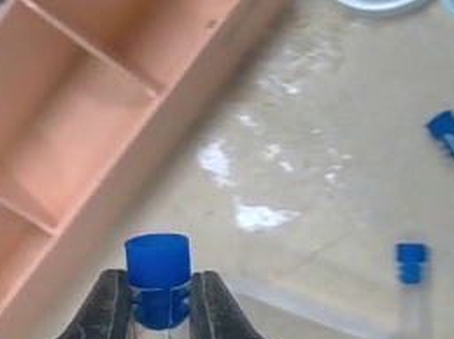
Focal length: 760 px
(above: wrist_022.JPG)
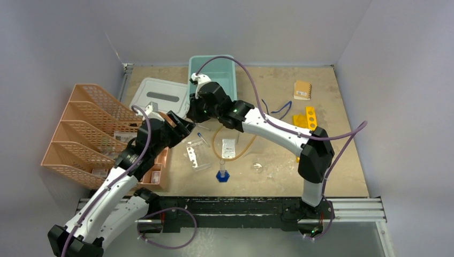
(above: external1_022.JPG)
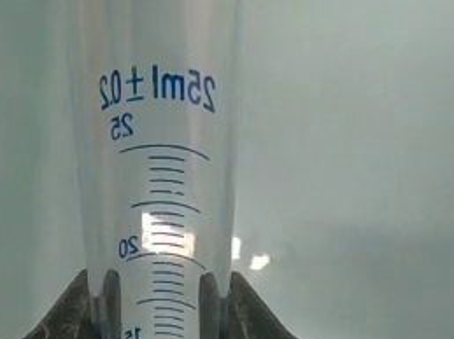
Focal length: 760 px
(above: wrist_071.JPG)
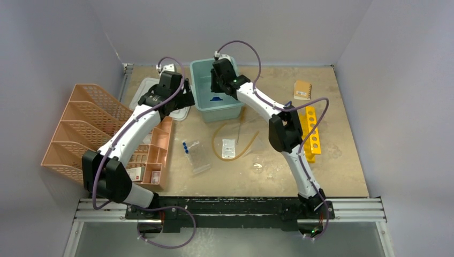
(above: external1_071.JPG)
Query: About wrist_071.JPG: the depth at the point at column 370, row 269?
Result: 0.24 metres from the camera.
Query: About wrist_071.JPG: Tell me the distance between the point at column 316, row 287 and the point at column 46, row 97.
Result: My estimate is 0.11 metres.
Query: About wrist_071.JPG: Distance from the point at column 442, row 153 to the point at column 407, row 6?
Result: Around 0.05 metres.
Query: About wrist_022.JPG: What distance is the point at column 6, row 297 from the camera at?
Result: 0.39 metres from the camera.
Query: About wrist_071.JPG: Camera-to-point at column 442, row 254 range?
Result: Close to 0.23 metres.
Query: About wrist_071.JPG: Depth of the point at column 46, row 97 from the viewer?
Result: The camera is 0.26 metres from the point at column 46, row 97.
